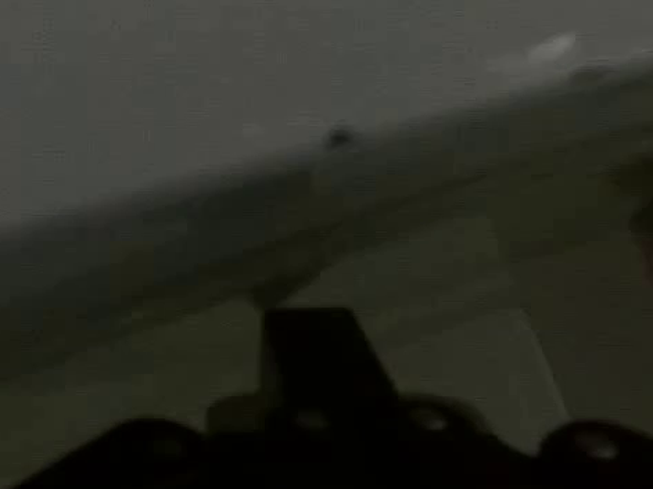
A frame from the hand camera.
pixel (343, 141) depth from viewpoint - 0.086 m
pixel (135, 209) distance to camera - 0.080 m
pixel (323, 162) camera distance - 0.088 m
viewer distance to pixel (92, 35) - 0.077 m
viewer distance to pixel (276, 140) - 0.082 m
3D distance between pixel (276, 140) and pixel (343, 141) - 0.006 m
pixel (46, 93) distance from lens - 0.075 m
